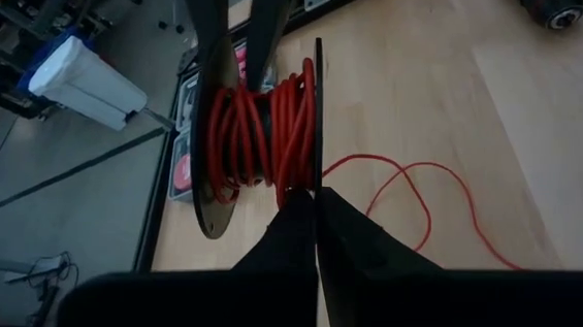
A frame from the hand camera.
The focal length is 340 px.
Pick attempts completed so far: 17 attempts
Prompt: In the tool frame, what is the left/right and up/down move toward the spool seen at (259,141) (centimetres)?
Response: Adjust 2.1 cm left and 1.8 cm up.

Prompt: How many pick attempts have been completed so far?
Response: So far, 17 pick attempts have been completed.

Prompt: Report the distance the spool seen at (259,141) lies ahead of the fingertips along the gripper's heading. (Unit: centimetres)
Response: Estimated 1.0 cm.

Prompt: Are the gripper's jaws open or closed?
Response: Closed or nearly closed

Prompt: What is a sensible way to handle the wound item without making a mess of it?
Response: Hold the spool by its rims and keep the loose red cord from unwinding or snagging.

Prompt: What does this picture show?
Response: A dark gripper is at a black spool of red cord above a light wooden table, with a loose length of the cord trailing across the surface.

